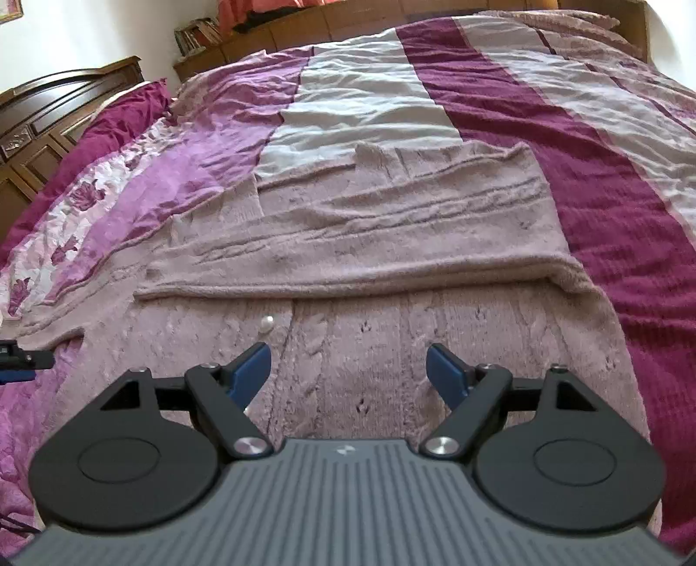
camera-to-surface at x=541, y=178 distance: 0.242 meters
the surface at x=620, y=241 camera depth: 0.185 meters
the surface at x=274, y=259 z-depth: 0.269 meters
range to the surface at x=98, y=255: 0.438 meters
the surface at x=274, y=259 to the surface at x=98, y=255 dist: 0.403 meters
